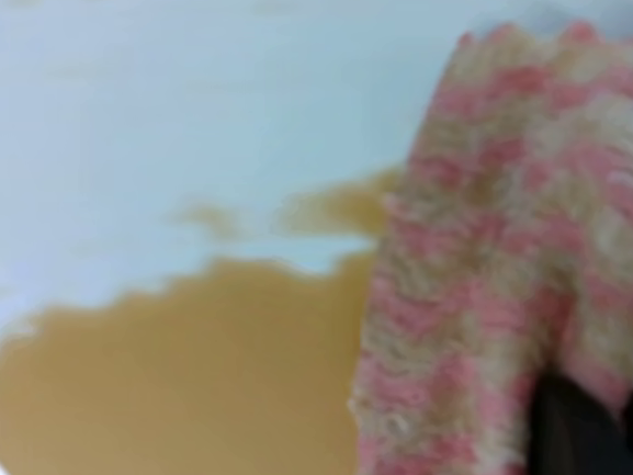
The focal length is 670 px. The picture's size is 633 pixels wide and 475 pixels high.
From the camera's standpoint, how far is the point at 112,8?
0.133 meters

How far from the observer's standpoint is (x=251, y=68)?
12.9 centimetres

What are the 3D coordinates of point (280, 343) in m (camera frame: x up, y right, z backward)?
(-0.021, -0.007, -0.133)

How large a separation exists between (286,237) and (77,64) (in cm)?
5.4

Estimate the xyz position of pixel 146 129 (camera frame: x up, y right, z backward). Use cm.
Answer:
(2.1, -3.4, -13.3)

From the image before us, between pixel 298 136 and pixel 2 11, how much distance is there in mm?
65

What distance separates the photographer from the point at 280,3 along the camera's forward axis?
0.128m

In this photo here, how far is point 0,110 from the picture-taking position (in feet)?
0.451

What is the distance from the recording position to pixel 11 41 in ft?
0.447

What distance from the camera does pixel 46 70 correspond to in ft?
0.445

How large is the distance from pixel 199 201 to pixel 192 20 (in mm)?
34

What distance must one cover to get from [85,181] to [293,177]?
0.141ft

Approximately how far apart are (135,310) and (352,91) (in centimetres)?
6.2

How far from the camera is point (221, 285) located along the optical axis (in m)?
0.134

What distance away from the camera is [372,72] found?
12.6 centimetres

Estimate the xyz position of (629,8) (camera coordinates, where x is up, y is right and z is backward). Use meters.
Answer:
(0.041, 0.056, -0.121)

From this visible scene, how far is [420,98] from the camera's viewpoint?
0.414 ft

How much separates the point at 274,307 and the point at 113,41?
0.061 m
